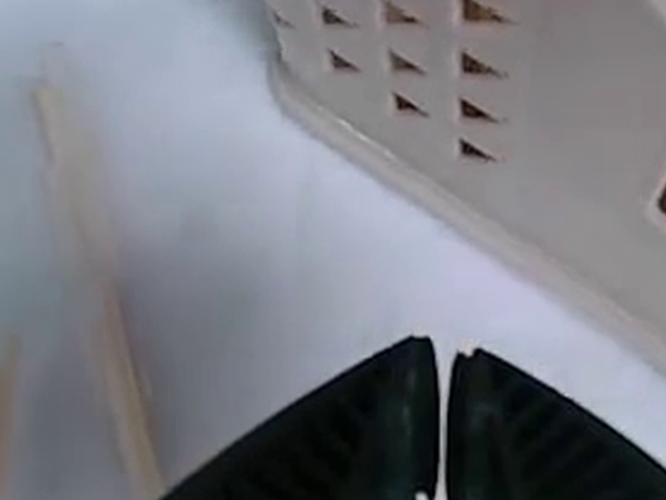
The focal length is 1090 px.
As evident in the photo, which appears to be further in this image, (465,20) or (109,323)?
(109,323)

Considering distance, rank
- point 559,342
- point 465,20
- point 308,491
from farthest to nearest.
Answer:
point 559,342 → point 465,20 → point 308,491

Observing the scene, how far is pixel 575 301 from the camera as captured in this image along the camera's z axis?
0.712 ft

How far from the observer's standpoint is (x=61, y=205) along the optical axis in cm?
24.3

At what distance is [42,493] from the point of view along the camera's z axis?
0.727 ft

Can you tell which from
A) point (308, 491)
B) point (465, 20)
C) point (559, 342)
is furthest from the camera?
point (559, 342)

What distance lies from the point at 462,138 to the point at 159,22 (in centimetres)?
9.3

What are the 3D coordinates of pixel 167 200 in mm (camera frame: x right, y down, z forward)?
(-35, -11, 241)

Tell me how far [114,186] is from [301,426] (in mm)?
133

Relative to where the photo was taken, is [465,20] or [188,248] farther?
[188,248]

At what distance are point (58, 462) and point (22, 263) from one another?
0.044 metres

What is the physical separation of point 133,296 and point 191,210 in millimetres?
22

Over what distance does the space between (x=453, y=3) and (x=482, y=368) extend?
0.183 ft

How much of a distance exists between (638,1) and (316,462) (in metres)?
0.065

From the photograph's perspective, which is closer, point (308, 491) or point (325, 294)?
point (308, 491)

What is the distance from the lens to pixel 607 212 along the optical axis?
179 millimetres

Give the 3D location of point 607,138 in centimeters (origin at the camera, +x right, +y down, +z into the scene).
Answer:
(4.1, -1.7, 15.8)

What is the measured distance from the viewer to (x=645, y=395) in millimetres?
215

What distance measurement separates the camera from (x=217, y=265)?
0.770 ft

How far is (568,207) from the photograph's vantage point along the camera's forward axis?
0.189m

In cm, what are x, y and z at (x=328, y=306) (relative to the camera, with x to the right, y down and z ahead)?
(-0.1, 1.2, 22.9)

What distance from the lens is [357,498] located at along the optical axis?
0.109 metres

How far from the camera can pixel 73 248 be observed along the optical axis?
0.239 m
